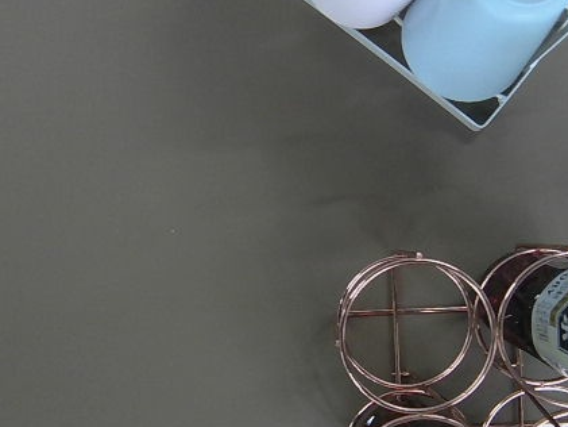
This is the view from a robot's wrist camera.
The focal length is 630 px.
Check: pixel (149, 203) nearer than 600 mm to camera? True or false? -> true
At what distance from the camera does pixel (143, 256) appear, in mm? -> 471 mm
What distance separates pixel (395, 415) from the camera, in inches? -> 15.9 in
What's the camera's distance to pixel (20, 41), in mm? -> 481 mm
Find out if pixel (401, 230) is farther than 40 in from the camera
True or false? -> false
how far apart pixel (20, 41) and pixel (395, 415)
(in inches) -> 15.0 in
